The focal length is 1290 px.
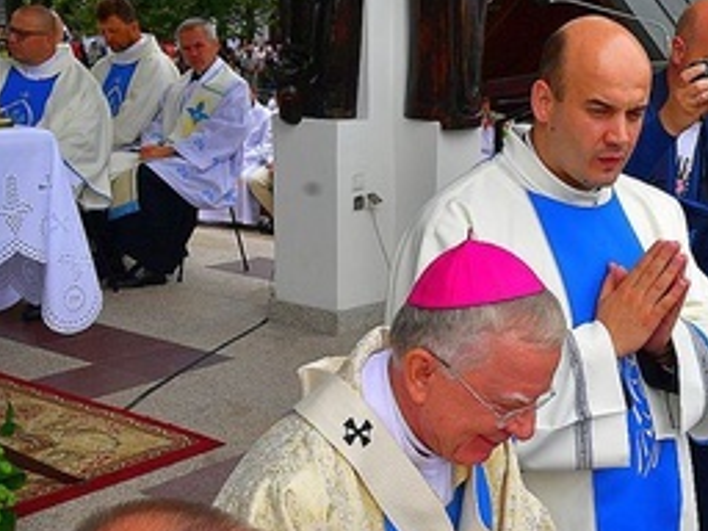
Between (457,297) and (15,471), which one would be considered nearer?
(457,297)

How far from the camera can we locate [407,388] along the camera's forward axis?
83.8 inches

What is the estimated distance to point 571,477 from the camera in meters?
2.93

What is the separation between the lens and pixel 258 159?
10.7 metres

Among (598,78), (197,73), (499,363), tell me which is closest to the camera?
(499,363)

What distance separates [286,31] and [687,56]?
3.70m

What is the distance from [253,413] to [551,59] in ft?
10.4

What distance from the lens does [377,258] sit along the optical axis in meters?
7.22

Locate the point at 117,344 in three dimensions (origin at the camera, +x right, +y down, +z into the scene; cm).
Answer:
(-120, 42, 694)

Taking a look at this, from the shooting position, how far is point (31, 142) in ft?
19.8

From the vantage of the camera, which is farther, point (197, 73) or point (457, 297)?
point (197, 73)

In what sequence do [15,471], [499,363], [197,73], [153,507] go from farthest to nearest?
[197,73]
[15,471]
[499,363]
[153,507]

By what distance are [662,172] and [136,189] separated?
5.07 metres

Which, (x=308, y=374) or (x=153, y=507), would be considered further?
(x=308, y=374)

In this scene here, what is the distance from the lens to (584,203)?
123 inches

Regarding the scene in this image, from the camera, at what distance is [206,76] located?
28.0ft

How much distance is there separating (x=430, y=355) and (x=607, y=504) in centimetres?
106

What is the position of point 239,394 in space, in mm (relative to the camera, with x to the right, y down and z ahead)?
(-516, 596, 6071)

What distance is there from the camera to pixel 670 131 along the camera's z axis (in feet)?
11.8

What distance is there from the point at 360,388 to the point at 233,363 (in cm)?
438

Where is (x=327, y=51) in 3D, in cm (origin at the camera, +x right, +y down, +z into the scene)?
(-12, -108, 679)

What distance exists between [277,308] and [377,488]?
16.9 feet

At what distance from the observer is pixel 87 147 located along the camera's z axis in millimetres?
7614
